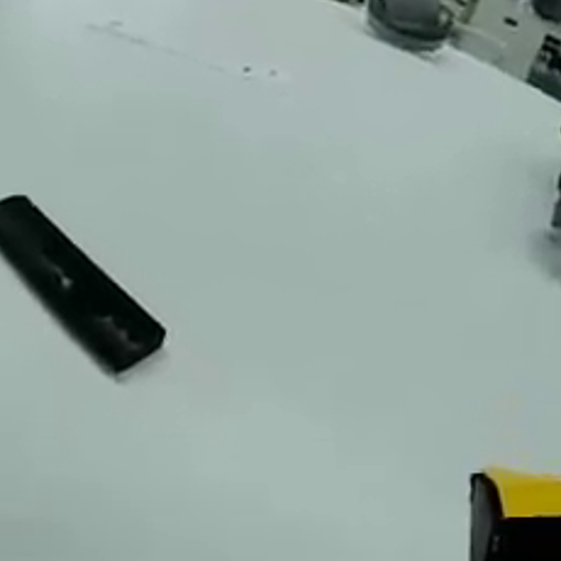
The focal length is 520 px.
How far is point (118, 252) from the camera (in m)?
0.339
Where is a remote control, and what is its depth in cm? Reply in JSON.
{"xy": [74, 281], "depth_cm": 29.4}
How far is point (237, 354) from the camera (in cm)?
29.7
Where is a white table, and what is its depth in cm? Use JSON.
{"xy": [376, 393], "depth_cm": 29.3}
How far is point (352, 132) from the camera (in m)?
0.541
